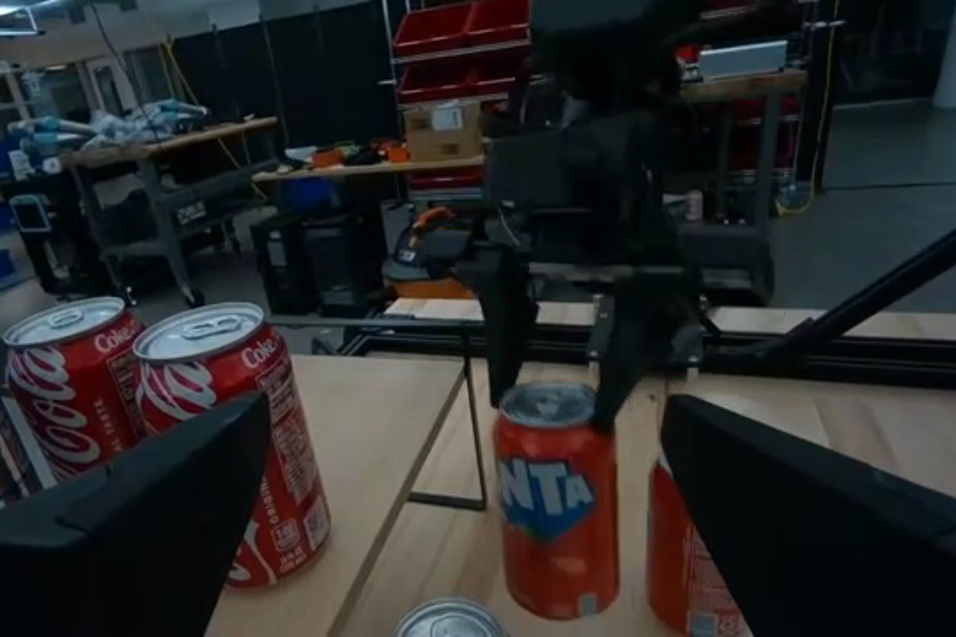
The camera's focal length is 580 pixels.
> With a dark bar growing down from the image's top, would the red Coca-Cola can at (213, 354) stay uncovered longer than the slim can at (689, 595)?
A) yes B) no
B)
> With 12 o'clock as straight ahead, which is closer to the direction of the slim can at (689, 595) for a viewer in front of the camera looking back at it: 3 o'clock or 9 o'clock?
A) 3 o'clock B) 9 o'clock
B)
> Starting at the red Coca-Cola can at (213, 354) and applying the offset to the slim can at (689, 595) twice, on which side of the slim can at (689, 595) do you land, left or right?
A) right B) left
A)
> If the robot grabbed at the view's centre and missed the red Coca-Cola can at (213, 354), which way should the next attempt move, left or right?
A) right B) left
B)
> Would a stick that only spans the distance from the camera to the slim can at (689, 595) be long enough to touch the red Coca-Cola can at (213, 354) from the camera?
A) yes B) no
A)
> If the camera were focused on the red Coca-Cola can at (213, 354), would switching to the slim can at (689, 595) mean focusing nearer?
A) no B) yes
A)
